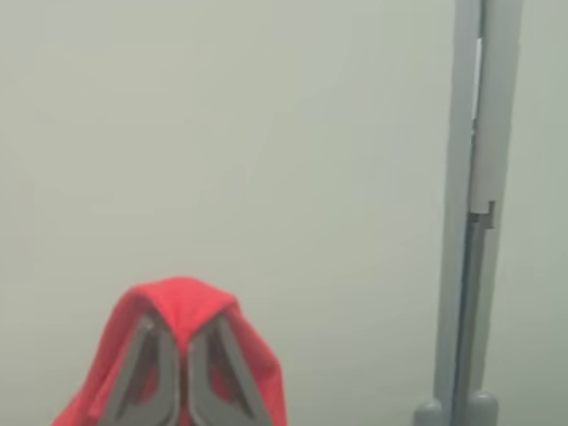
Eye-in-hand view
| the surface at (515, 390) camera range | 86.2 centimetres |
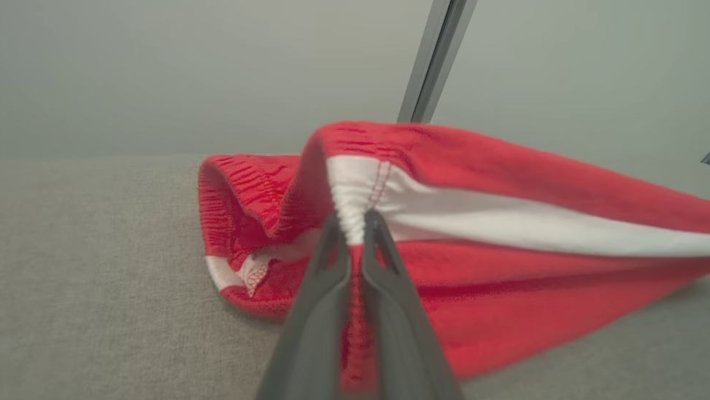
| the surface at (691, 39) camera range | 66.3 centimetres |
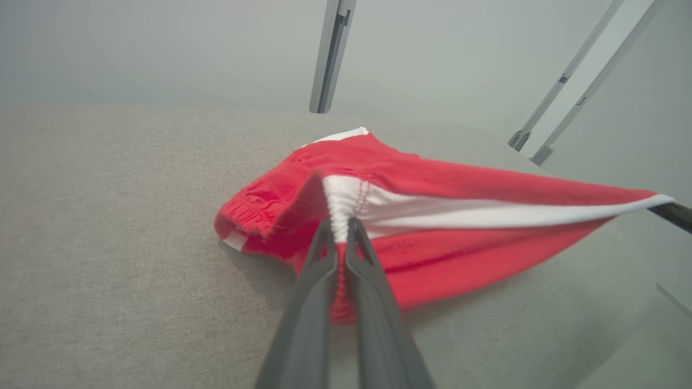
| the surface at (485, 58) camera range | 86.5 centimetres |
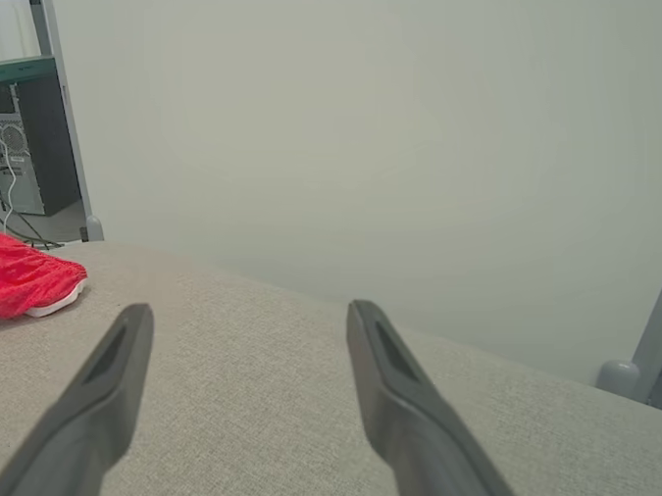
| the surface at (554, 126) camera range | 57.8 centimetres |
